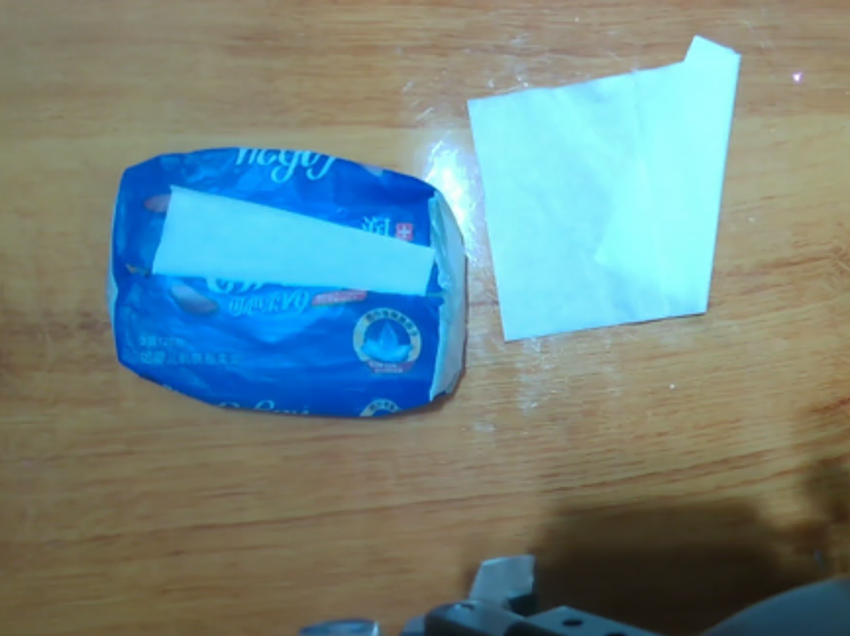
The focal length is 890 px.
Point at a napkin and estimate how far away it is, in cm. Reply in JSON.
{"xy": [605, 197], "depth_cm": 42.3}
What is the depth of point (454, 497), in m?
0.429
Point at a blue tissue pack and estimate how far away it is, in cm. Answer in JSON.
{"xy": [287, 295], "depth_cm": 38.5}
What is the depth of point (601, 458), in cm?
42.8
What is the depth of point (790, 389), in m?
0.426
